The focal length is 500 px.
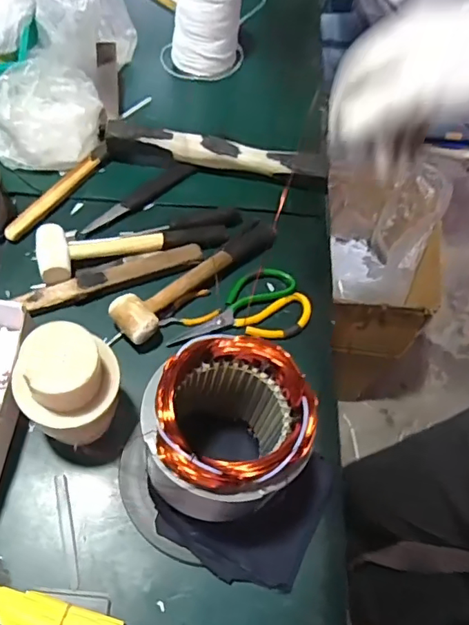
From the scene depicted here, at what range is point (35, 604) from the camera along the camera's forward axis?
43.6cm

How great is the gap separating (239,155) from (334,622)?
2.049 feet

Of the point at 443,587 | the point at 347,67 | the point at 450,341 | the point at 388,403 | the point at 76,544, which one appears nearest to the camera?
the point at 347,67

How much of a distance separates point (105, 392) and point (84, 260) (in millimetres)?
251

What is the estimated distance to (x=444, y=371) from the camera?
161.0 cm

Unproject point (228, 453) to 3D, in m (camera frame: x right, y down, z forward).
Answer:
(-0.010, 0.165, 0.562)

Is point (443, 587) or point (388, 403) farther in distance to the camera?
point (388, 403)

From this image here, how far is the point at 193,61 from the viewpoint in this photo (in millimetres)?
912

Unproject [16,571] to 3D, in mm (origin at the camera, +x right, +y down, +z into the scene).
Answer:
(-238, 287, 468)

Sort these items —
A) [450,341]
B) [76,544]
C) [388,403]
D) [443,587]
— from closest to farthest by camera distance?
[76,544] < [443,587] < [388,403] < [450,341]

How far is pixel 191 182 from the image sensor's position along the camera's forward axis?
0.82m

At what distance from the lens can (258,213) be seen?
2.592ft

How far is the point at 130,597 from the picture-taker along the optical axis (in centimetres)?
47.3

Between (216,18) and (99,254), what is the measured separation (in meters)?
0.42

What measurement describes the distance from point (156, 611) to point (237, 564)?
10.0cm

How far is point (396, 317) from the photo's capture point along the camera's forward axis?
115.6 centimetres

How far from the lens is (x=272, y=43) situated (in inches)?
39.47

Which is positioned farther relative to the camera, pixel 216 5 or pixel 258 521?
pixel 216 5

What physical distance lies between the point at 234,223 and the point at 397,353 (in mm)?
632

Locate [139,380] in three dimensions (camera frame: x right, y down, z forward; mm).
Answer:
(-122, 89, 613)

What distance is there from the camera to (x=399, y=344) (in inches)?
47.81

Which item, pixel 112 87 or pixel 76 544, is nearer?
pixel 76 544

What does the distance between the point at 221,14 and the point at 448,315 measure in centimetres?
116.1
